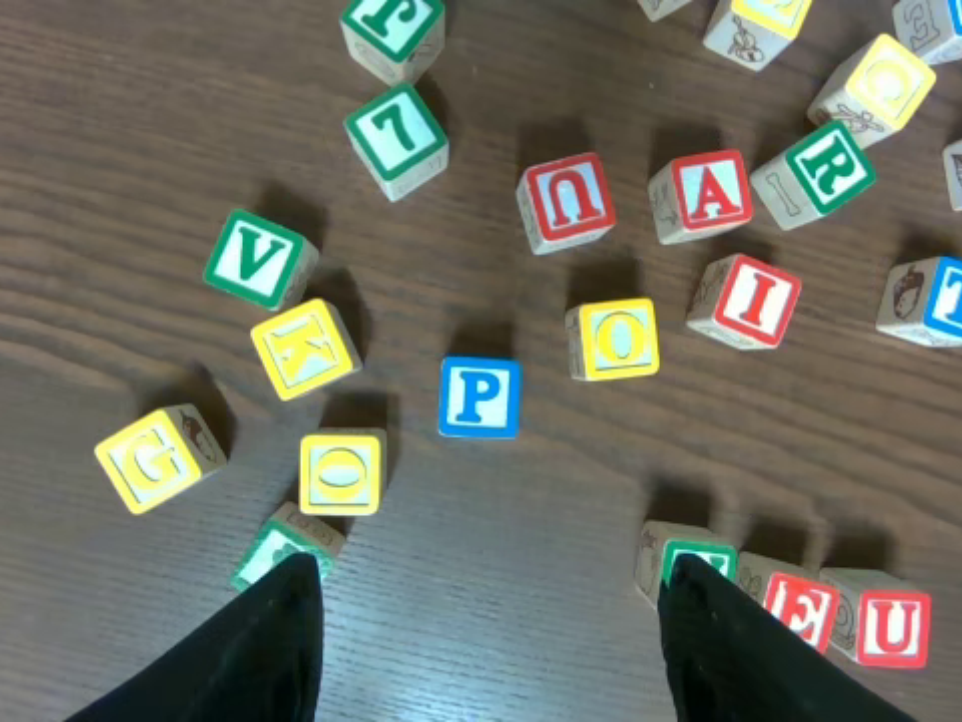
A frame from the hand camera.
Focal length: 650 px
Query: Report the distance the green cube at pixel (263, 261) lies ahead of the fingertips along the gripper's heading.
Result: 16.4 centimetres
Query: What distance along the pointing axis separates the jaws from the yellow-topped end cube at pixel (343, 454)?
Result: 13.4 centimetres
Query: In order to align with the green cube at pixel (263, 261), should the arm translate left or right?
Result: left
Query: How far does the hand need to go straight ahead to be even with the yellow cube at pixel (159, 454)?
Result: 13.0 centimetres
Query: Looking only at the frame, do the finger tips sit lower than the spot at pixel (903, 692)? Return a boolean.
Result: false
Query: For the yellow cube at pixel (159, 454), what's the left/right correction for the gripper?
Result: left 12.1 centimetres
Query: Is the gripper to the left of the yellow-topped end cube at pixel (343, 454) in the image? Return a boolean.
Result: false
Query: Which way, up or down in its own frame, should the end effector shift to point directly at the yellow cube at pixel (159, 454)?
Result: down
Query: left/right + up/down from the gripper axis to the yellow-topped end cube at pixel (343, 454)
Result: left 5.3 centimetres; down 6.7 centimetres
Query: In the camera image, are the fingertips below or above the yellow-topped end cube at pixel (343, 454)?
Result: below
